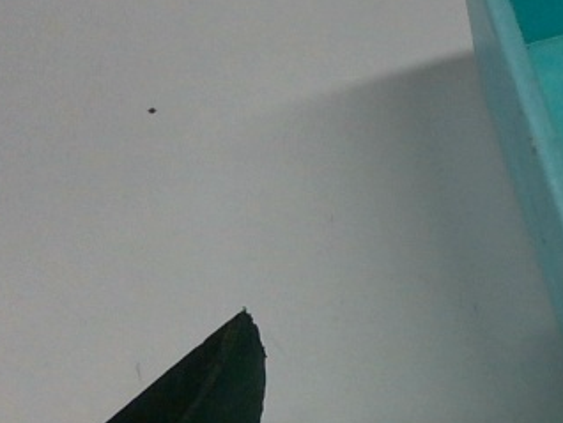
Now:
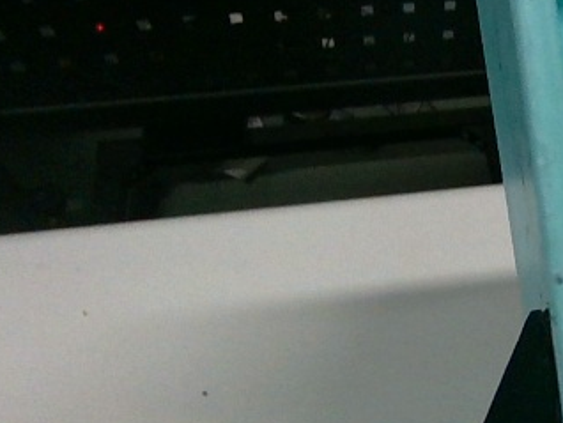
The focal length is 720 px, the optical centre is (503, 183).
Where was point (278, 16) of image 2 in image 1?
out of view
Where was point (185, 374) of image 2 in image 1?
[135, 23]
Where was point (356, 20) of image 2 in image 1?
out of view
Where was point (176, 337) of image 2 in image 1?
out of view
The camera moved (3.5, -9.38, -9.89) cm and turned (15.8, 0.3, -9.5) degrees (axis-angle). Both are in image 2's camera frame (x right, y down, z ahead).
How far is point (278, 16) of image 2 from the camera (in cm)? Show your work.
Same point in image 1: out of view, so can't triangulate
Estimated depth ≈ 60.0 cm
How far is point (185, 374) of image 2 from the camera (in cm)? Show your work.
Same point in image 1: (135, 23)
Lens distortion: small
Without the rotation = (135, 23) rotated by (-15.8, -0.3, 9.5) degrees = (157, 166)
Disparity in y = 166 − 374 = -208 px
Pixels from centre = 166 − 183 = -17 px
Depth = (focal length × move down − pixels from centre × move ahead) / disparity = (720 × (-9.38) − (-17) × (-9.89)) / (-208) = (-6753.6 − 168.13) / (-208) = -6921.73 / (-208) = 33.3 cm
